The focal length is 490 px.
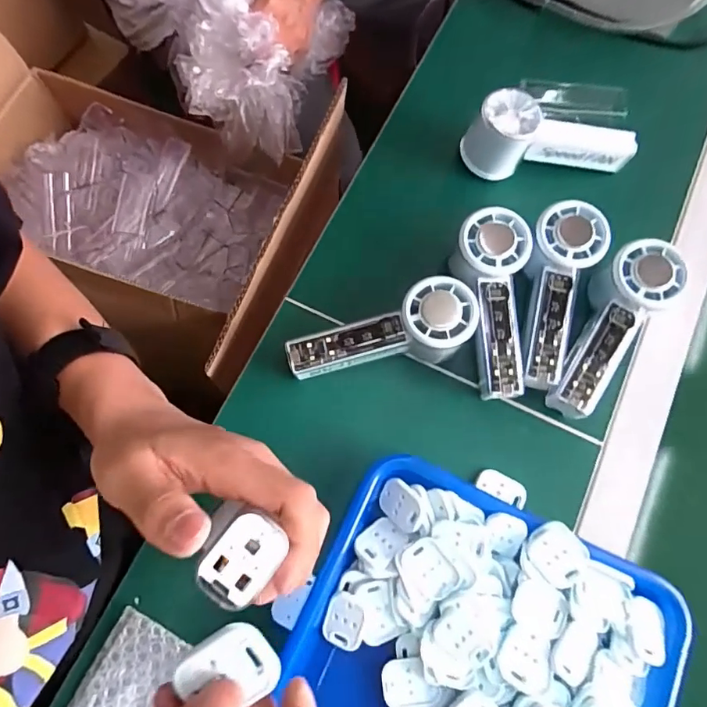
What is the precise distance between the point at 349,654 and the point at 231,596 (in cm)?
18.7

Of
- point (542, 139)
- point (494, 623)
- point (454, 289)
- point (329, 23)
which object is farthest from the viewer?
point (329, 23)

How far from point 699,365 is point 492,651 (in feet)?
7.993

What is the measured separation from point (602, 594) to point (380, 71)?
0.899 m

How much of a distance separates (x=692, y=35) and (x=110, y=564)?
73.7cm

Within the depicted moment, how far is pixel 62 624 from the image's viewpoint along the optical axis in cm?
34.5

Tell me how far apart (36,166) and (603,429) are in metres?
0.785

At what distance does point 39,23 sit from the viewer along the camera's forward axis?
2.831 ft

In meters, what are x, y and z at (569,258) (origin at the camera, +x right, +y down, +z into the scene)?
(0.174, -0.076, 0.398)

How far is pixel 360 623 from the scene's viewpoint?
0.349m

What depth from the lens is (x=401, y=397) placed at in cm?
45.2

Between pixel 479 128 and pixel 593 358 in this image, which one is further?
pixel 479 128

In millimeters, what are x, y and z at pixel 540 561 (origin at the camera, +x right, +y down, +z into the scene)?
(132, 148, 349)

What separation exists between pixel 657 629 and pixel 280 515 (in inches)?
11.53

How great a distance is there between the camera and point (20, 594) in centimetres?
32.7

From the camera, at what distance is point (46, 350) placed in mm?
300

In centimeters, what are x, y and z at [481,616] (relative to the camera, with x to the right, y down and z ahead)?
(8.7, 18.0, 33.5)

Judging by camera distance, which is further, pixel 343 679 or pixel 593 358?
pixel 593 358

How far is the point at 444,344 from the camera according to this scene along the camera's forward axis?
37.5 cm

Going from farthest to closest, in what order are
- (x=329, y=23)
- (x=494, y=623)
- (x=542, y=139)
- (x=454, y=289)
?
(x=329, y=23)
(x=542, y=139)
(x=454, y=289)
(x=494, y=623)

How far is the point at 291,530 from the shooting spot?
0.224 meters

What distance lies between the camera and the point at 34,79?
0.723 m

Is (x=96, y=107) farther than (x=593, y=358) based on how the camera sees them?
Yes
